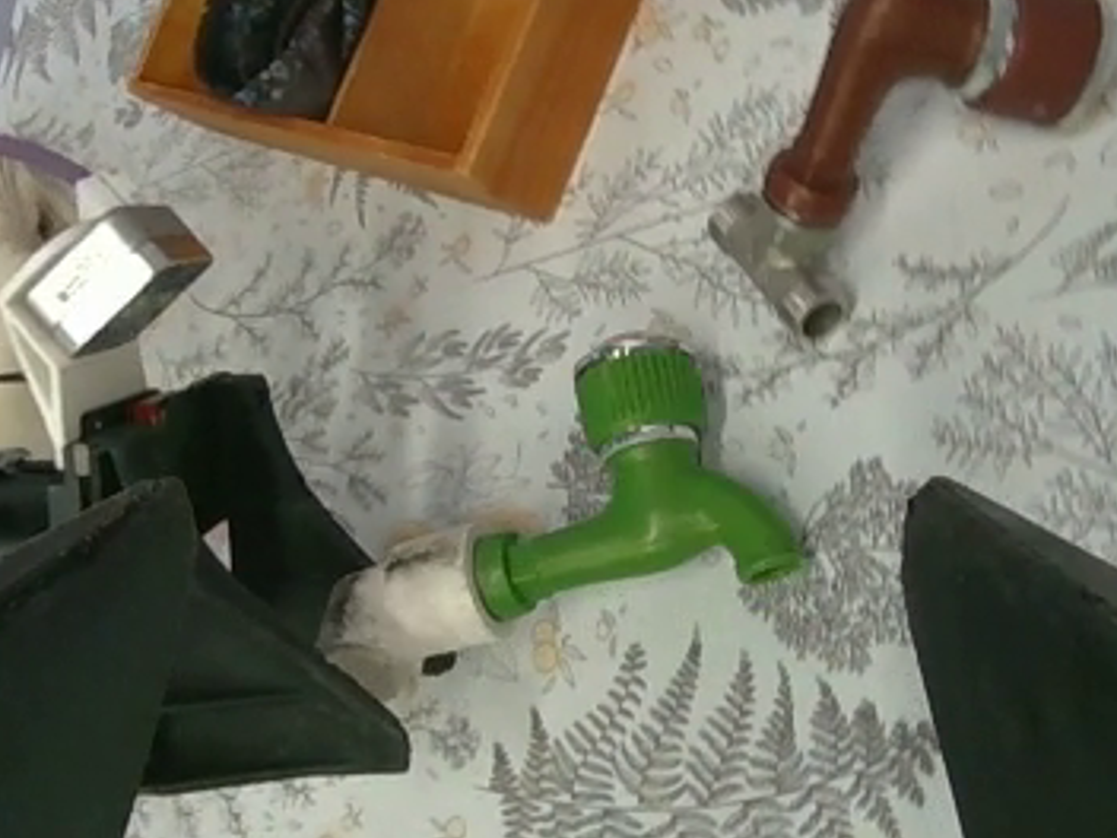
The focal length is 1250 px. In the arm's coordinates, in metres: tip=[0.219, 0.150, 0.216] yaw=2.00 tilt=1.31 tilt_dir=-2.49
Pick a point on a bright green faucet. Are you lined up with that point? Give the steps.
Bright green faucet: at (674, 509)
Where the gripper would land if it went straight down: (1100, 666)
Error right in the image ≈ -0.103 m
Error up in the image ≈ 0.051 m
Image right, in the arm's axes = (cos(yaw), sin(yaw)) = (cos(2.00), sin(2.00)) = (-0.416, 0.909)
Image up, in the arm's axes = (-sin(yaw), cos(yaw)) = (-0.909, -0.416)
Move = error right × image right + error up × image up = -0.103 × (-0.416, 0.909) + 0.051 × (-0.909, -0.416) = (-0.004, -0.115) m
New position = tip + move = (0.219, 0.150) + (-0.004, -0.115) = (0.215, 0.035) m
Length of the move = √((-0.004)² + (-0.115)²) = 0.115 m
Lined up (within 0.02 m)? 0.115 ≥ 0.02, so no
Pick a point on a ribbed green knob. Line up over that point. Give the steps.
Ribbed green knob: at (639, 382)
Where the gripper would land if it went straight down: (1100, 666)
Error right in the image ≈ -0.111 m
Error up in the image ≈ 0.089 m
Image right, in the arm's axes = (cos(yaw), sin(yaw)) = (cos(2.00), sin(2.00)) = (-0.416, 0.909)
Image up, in the arm's axes = (-sin(yaw), cos(yaw)) = (-0.909, -0.416)
Move = error right × image right + error up × image up = -0.111 × (-0.416, 0.909) + 0.089 × (-0.909, -0.416) = (-0.035, -0.138) m
New position = tip + move = (0.219, 0.150) + (-0.035, -0.138) = (0.184, 0.012) m
Length of the move = √((-0.035)² + (-0.138)²) = 0.142 m
Already lined up (within 0.02 m)? 0.142 ≥ 0.02, so no
